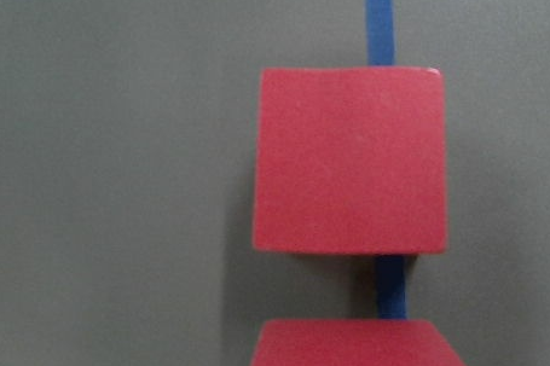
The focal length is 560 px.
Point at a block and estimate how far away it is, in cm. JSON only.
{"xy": [351, 155], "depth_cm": 15.0}
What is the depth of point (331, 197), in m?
0.15
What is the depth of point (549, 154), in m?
0.19
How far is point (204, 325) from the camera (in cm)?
19.3
